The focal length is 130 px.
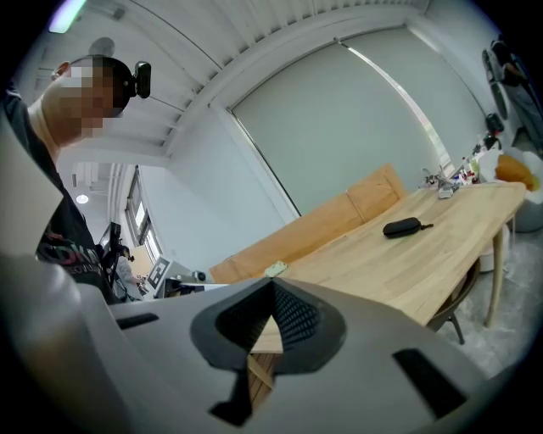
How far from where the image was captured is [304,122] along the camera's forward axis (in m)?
1.034

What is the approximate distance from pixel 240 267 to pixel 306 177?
104.4 cm

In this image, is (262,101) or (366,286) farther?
(262,101)

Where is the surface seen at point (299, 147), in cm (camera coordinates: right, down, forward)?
(26.2, -61.0, 107.2)

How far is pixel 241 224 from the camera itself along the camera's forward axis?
119.0 centimetres

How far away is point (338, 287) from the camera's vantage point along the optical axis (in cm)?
39.3

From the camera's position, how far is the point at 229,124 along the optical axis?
43.47 inches

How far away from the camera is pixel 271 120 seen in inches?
44.58

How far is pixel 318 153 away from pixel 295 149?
8.31 inches

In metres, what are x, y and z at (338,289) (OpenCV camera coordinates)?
(0.239, 0.272, 0.387)

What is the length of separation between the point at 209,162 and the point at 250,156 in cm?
51.5

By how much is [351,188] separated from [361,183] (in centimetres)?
7.9

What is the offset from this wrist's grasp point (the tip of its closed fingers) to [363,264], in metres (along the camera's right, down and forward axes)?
(0.372, 0.146, 0.315)

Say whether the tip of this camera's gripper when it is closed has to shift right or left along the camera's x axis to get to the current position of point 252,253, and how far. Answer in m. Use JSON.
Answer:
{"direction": "left", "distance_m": 0.163}

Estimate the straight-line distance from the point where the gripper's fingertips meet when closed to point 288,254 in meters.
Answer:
0.943

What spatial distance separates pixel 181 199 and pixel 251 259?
47.51 inches

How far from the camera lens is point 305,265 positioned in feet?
2.458

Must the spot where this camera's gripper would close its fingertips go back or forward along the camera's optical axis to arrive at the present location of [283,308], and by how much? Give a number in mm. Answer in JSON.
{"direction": "back", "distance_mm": 20}

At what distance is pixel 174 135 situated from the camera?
1.283 m

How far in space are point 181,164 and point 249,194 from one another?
1122mm

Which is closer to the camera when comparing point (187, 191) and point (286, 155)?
point (286, 155)

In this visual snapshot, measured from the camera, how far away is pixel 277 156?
114.7cm

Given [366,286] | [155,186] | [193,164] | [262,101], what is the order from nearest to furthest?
1. [366,286]
2. [262,101]
3. [193,164]
4. [155,186]

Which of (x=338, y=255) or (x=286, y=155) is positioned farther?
(x=286, y=155)

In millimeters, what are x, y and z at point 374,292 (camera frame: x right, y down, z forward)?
(295, 227, 270)

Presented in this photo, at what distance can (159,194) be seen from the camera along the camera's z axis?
167.9 cm

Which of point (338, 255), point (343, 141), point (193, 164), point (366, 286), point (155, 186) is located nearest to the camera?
point (366, 286)
